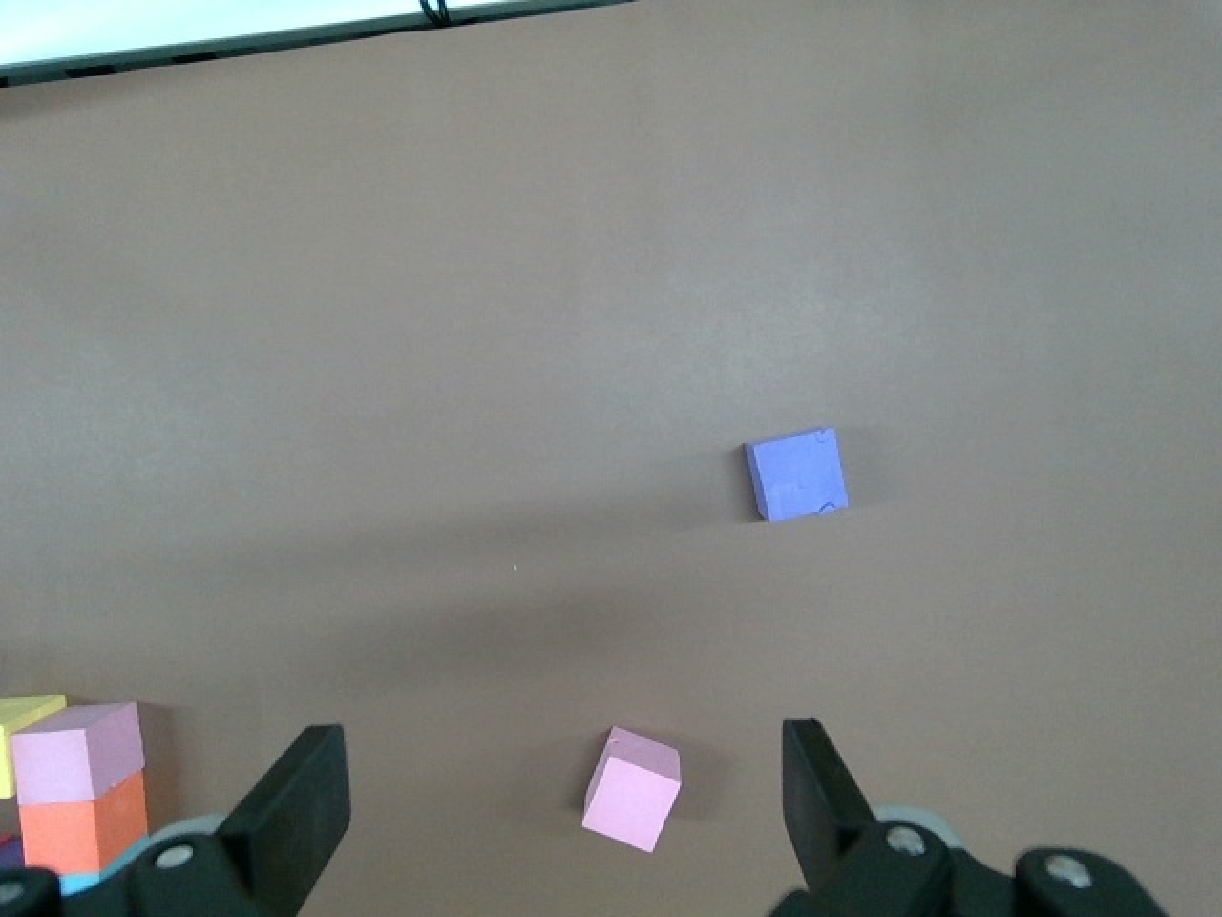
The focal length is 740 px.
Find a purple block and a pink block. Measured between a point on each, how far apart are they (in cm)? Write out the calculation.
Purple block: at (795, 469), depth ≈ 54.6 cm
Pink block: at (634, 788), depth ≈ 56.4 cm
Offset across the image ≈ 27.1 cm
Depth offset = 56.4 − 54.6 = 1.8 cm
Total distance = √(offset across the image² + depth offset²) = √(27.1² + 1.8²) = 27.2 cm
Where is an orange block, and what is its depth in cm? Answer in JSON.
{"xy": [69, 839], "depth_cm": 59.2}
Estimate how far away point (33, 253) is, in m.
0.63
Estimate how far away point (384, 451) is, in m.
0.62
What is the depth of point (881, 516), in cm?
60.4
